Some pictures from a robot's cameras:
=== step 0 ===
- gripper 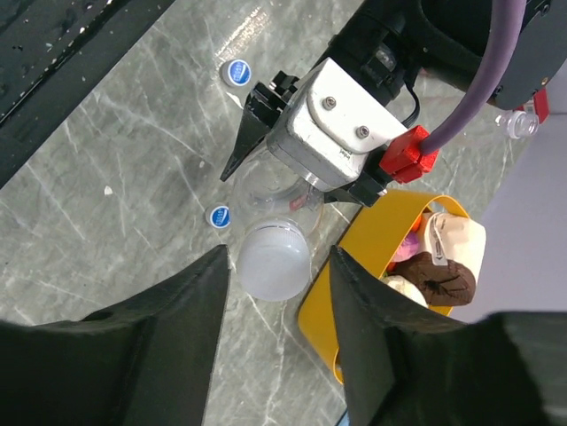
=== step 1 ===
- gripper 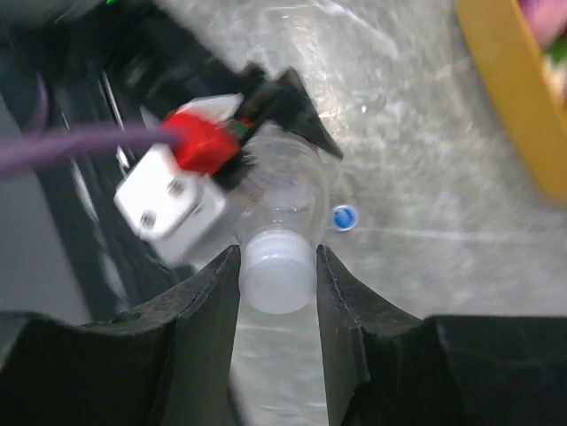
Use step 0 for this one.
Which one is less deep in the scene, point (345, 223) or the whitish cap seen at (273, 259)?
whitish cap seen at (273, 259)
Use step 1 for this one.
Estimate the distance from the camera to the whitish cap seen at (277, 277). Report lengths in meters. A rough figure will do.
0.13
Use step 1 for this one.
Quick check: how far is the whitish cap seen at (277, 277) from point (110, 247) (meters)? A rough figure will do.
0.38
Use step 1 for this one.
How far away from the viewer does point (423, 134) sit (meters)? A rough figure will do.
0.40
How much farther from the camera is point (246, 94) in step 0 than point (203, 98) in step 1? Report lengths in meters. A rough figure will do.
0.24
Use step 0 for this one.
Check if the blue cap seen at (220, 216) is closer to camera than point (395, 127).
No.
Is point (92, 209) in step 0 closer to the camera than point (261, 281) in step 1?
No.
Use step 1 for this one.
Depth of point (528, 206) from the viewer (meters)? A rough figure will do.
0.39
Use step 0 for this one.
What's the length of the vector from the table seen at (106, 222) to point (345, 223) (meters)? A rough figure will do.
0.35
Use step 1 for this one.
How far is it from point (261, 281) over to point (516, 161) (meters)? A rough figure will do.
0.38
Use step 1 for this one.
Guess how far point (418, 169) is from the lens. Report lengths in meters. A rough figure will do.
0.40
